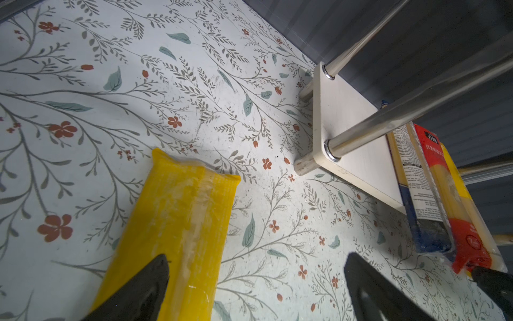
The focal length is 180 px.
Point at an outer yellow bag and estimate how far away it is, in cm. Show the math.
Pixel: (177, 225)
Edges: (125, 229), (220, 260)
Span in the image = √((220 - 125)² + (260 - 229)²) = 100 px
Physical span ≈ 7.9 cm
Depth = focal length × physical span / span in the image = 180 × 7.9 / 100 = 14.2 cm
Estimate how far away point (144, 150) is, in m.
0.180
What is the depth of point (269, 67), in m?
0.350
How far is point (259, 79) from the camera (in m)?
0.318
